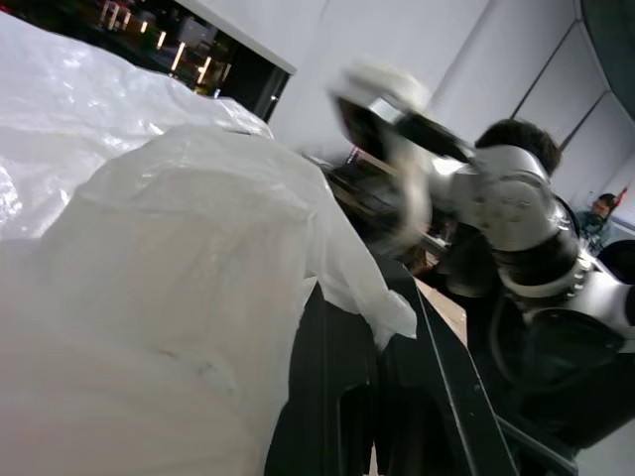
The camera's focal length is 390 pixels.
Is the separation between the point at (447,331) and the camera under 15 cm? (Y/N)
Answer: Y
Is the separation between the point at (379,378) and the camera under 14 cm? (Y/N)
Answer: Y
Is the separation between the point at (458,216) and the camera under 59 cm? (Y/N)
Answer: Y
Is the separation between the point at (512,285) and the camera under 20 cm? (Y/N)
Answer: N
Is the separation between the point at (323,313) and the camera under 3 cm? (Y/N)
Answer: N
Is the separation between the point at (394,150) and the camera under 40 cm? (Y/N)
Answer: Y
